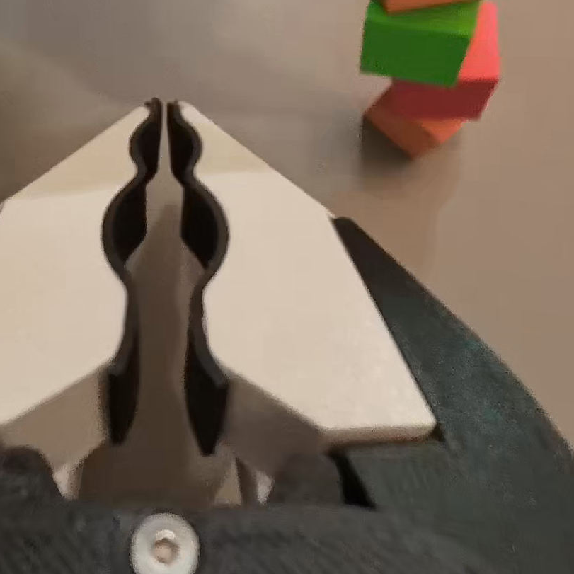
Prompt: Estimate the distance from the camera to pixel <232, 40>. Give it in m.
Response: The camera sees pixel <232, 40> at a depth of 0.202 m.

Prompt: Estimate depth: pixel <434, 34>. Give it in m.
Response: The distance from the camera to pixel <434, 34> is 0.130 m.

Prompt: how far away is pixel <538, 236> from the camera in this shot
Give it in m.
Response: In camera coordinates, pixel <538, 236> has a depth of 0.221 m.

Prompt: How far from the camera would you say pixel <296, 127> is in m?
Response: In camera coordinates, pixel <296, 127> has a depth of 0.206 m.

Prompt: What's the 3D distance pixel <434, 34> to pixel <232, 40> in m?
Response: Measured in 3D, the distance from pixel <434, 34> to pixel <232, 40> is 0.096 m.

Prompt: If you stretched a string from pixel <538, 236> straight to pixel <296, 127>, how long would it be in m?
Response: The Euclidean distance from pixel <538, 236> to pixel <296, 127> measures 0.090 m.

